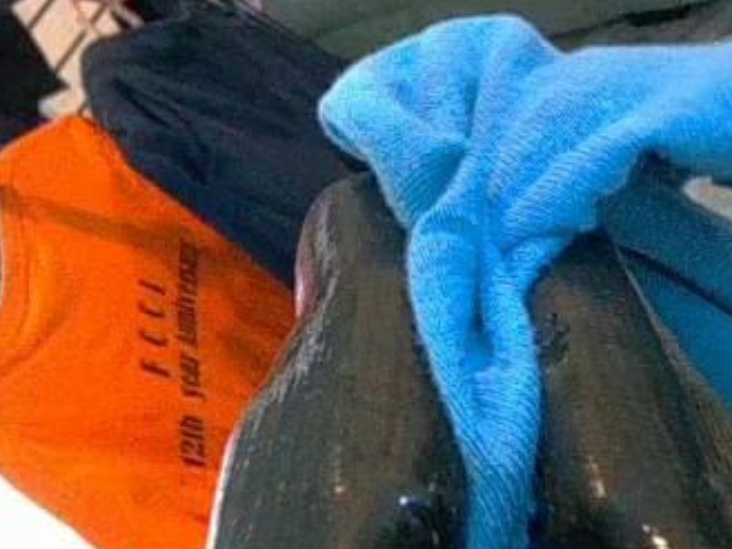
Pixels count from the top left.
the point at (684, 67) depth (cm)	8.2
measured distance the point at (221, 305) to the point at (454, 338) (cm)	73.9
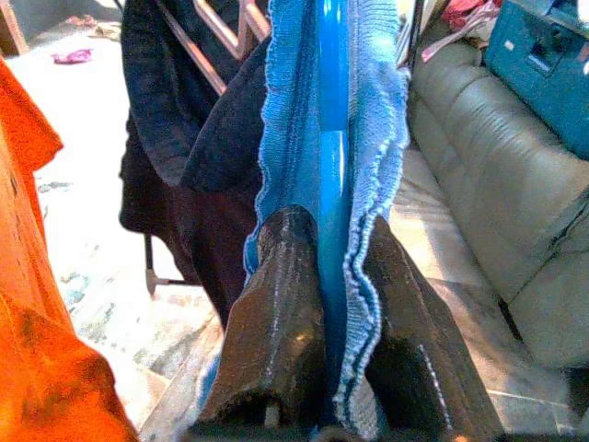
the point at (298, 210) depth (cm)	10.3
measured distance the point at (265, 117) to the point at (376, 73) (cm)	4.5
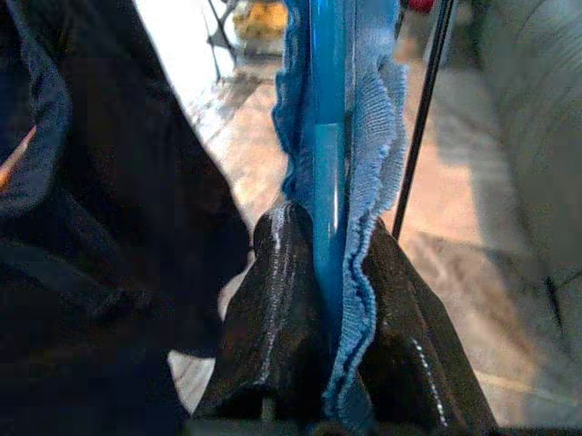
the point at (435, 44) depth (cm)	56.4
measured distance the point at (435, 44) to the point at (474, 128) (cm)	58.1
